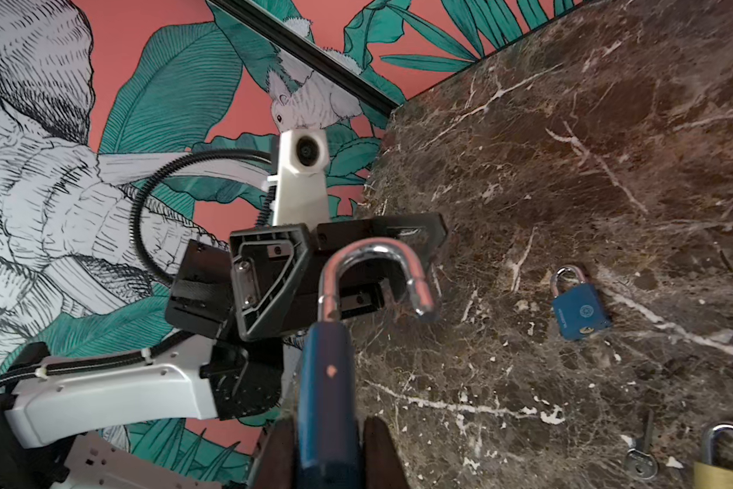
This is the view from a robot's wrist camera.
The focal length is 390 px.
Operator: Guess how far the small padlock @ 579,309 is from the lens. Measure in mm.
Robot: Around 335 mm.
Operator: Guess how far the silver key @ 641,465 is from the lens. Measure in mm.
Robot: Around 267 mm.
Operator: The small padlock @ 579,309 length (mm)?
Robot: Best guess, 68 mm.
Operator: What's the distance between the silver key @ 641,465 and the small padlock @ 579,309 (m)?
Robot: 0.108 m
